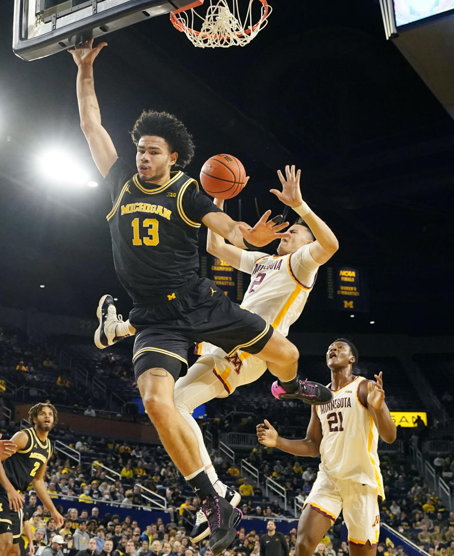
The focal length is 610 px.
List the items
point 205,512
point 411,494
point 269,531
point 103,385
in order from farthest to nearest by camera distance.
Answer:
point 103,385 > point 411,494 > point 269,531 > point 205,512

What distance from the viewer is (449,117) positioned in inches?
599

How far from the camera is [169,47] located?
12.5 m

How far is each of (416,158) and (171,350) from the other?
14.9 m

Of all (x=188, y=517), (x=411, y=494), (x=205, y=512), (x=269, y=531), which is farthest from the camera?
(x=411, y=494)

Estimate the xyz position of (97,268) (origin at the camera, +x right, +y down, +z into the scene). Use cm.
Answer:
(-502, -37, 2384)

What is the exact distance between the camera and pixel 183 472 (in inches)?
155

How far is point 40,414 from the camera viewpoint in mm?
6844

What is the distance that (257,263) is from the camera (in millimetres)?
5992

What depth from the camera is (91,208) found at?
1892 cm

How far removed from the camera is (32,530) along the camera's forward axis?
36.9 ft

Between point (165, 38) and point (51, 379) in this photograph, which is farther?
point (51, 379)

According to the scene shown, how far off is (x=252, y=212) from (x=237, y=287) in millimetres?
2888

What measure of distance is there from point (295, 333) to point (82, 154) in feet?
55.3

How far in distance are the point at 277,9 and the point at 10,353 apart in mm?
15321

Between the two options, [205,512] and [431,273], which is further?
[431,273]

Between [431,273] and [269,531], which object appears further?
[431,273]

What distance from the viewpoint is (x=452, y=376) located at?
1093 inches

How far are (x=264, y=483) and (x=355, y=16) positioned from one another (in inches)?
567

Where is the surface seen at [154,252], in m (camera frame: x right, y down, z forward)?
(-0.49, -0.17, 4.20)

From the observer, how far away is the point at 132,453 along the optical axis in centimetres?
1970

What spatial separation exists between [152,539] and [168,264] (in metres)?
9.97

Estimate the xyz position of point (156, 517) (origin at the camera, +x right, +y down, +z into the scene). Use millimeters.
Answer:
(-1588, 5423, 13883)
